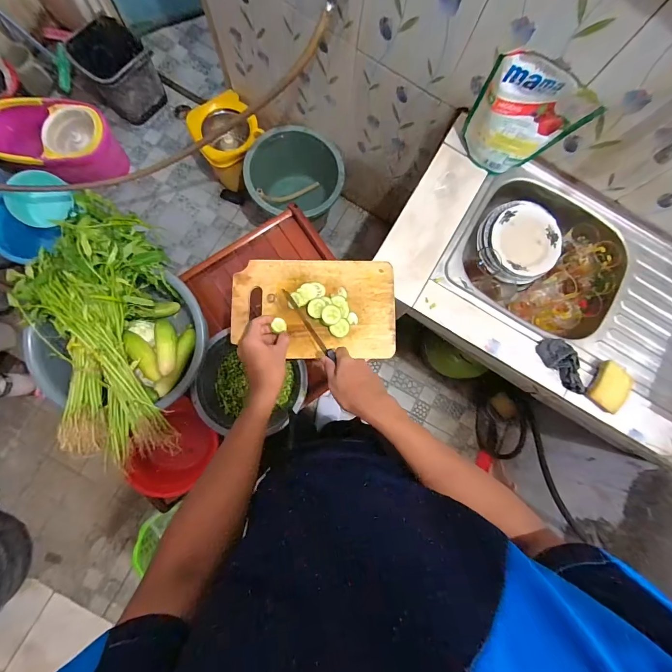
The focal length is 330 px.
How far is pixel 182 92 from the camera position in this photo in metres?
1.419

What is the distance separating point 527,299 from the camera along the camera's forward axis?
855 millimetres

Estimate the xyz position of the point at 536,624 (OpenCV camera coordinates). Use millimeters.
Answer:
(116, 166, 193)

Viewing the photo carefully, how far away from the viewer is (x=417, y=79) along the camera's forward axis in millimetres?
813

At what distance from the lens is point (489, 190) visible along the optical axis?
800 millimetres

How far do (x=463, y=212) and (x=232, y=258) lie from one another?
22.18 inches

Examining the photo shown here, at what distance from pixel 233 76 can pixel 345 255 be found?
0.756 meters

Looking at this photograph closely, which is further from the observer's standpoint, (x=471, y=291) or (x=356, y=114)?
(x=356, y=114)

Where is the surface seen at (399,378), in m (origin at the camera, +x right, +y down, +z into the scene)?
(0.261, 0.175, 1.383)

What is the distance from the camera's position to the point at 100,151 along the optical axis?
4.317 feet

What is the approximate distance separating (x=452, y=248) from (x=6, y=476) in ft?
5.615

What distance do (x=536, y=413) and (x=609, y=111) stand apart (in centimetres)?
82.1

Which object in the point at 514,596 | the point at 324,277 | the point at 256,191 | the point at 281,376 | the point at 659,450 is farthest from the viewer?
the point at 256,191

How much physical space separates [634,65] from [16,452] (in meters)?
2.041

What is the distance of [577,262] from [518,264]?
16.2 cm

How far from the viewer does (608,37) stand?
22.27 inches

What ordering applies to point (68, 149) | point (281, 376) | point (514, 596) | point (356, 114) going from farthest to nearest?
point (68, 149)
point (356, 114)
point (281, 376)
point (514, 596)

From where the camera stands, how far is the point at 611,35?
56.0cm

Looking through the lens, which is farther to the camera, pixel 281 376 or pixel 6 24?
pixel 6 24

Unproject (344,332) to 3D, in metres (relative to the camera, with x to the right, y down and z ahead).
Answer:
(0.016, -0.006, 0.593)

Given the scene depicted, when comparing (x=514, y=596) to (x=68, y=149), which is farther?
(x=68, y=149)

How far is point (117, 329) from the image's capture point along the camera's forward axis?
620 mm

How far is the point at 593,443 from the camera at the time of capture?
93.2 cm
